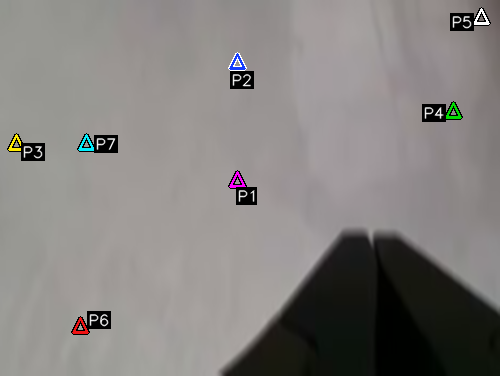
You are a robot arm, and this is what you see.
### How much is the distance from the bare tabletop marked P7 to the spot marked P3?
0.04m.

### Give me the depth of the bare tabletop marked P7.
0.35m.

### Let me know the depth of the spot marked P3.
0.35m.

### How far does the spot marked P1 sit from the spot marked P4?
0.12m.

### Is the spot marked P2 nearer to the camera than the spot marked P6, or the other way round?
The spot marked P6.

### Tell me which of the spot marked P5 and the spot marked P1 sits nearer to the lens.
The spot marked P1.

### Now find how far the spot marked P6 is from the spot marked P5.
0.28m.

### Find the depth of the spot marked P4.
0.34m.

